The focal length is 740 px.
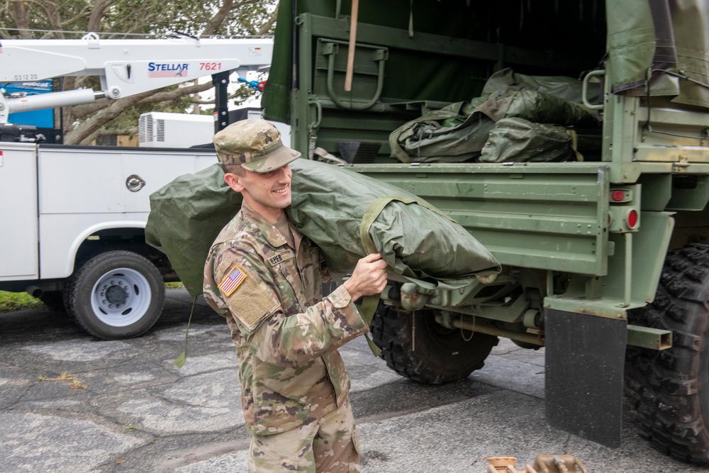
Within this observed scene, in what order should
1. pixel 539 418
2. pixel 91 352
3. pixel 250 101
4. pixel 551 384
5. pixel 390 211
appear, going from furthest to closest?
pixel 250 101 > pixel 91 352 > pixel 539 418 > pixel 551 384 > pixel 390 211

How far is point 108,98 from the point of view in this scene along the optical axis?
300 inches

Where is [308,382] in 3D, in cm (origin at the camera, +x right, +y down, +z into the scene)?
(-15, 47, 239)

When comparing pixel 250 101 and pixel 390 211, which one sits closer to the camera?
pixel 390 211

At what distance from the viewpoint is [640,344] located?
3242 millimetres

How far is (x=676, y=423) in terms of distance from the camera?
3387 millimetres

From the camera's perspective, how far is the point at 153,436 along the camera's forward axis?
13.8ft

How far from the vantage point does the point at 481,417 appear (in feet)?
14.4

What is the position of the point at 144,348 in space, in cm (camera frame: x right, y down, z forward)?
(-179, 96, 631)

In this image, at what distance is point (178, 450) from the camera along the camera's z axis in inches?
157

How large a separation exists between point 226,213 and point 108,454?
201 cm

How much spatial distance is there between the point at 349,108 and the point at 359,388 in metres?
1.88

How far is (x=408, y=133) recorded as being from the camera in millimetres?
4602

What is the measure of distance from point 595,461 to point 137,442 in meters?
2.44

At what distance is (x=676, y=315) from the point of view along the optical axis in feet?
11.0

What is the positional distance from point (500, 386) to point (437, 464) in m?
1.42

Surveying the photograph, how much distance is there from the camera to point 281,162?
2.23 metres

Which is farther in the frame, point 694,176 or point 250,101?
point 250,101

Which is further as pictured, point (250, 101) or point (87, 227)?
point (250, 101)

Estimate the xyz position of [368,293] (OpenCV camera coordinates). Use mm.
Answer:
(41, 169, 2182)

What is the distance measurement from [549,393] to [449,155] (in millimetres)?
1603

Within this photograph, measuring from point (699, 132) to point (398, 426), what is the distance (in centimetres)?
226

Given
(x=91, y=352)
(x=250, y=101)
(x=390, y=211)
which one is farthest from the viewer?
(x=250, y=101)
